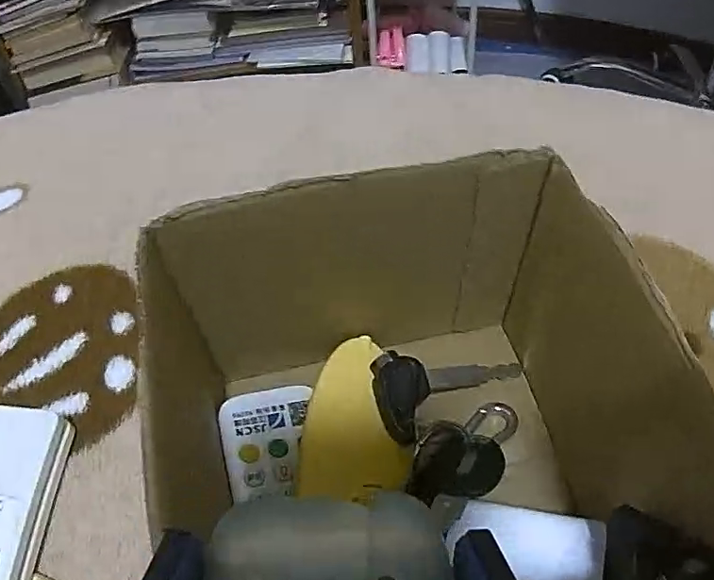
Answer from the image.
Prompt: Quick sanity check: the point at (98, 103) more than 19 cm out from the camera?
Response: yes

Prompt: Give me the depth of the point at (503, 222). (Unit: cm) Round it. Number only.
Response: 22

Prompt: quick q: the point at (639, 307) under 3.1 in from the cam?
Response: no

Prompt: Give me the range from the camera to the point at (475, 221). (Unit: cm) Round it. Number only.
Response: 21

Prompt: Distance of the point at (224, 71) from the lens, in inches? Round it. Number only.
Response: 42

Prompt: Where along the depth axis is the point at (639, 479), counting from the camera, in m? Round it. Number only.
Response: 0.17

